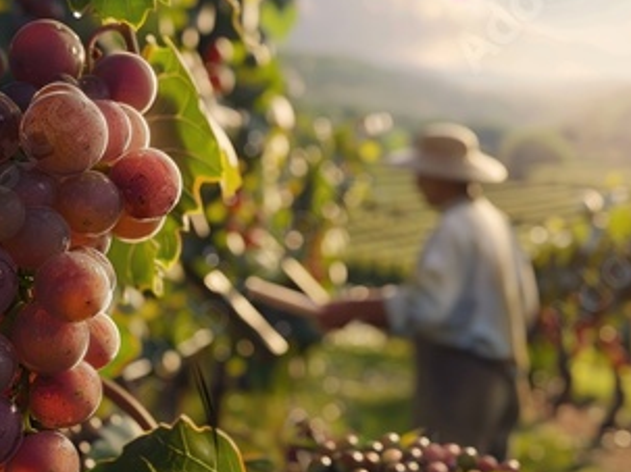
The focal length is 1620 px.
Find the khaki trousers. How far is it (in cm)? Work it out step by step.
Pixel: (465, 398)
Edge pixels: (415, 356), (509, 435)
Size in pixels = √((509 − 415)² + (435 − 356)²) = 123 px
Actual size ≈ 36.6 cm
Distance from the camera = focal length × actual size / size in pixels = 1620 × 36.6 / 123 = 482.0 cm
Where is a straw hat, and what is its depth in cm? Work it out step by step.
Pixel: (450, 156)
Edge pixels: (390, 156), (505, 167)
Size in pixels = √((505 − 390)² + (167 − 156)²) = 116 px
Actual size ≈ 35.5 cm
Distance from the camera = focal length × actual size / size in pixels = 1620 × 35.5 / 116 = 495.8 cm
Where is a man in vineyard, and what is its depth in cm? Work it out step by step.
Pixel: (459, 298)
Edge pixels: (446, 123), (467, 443)
Size in pixels = √((467 − 446)² + (443 − 123)²) = 321 px
Actual size ≈ 95.0 cm
Distance from the camera = focal length × actual size / size in pixels = 1620 × 95.0 / 321 = 479.4 cm
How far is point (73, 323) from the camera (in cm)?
226.2
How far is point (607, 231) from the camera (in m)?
7.366
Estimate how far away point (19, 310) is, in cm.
227.7
